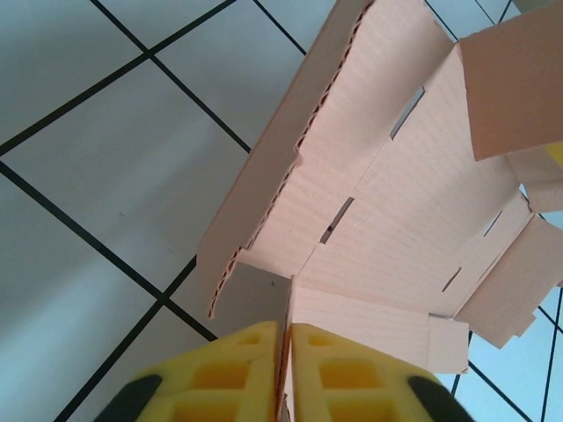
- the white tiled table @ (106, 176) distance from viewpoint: 0.175 m.
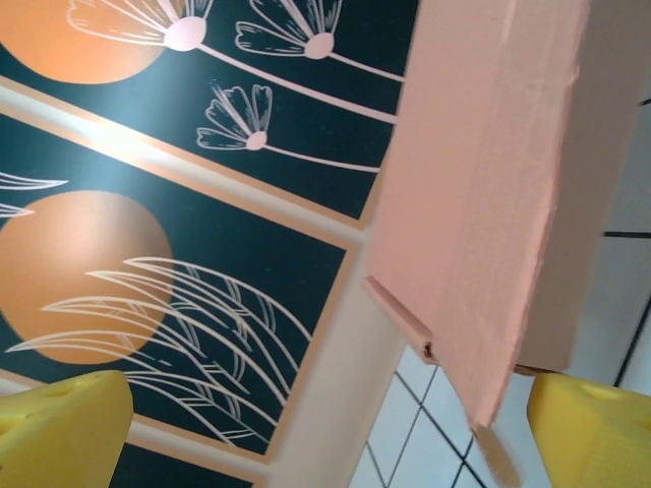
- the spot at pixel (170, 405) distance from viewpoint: 0.539 m.
